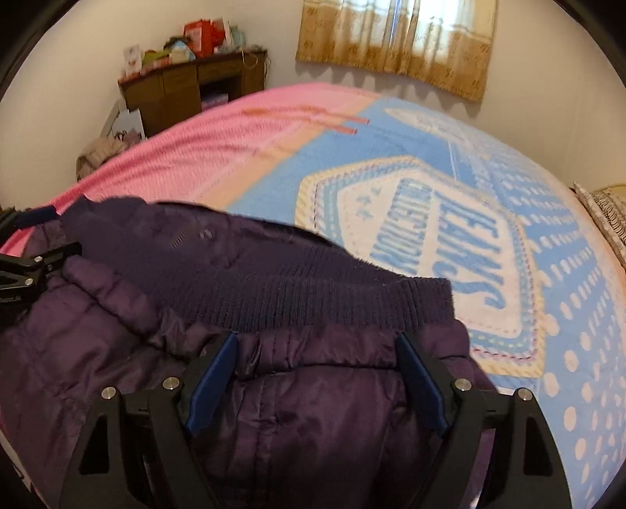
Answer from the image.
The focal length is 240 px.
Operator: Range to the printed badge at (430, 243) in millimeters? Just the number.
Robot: 229
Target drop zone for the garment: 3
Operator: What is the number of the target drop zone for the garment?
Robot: The target drop zone for the garment is 3.
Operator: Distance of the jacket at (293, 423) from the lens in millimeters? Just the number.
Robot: 88
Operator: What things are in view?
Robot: Padded jacket, gripper jaws, printed bedding, curtains, desk with clutter, patterned pillow.
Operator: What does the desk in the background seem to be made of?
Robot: It seems to be made of wood.
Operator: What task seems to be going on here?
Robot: The grippers seem to be handling or folding a garment on a bed.
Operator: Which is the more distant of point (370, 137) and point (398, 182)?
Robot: point (370, 137)
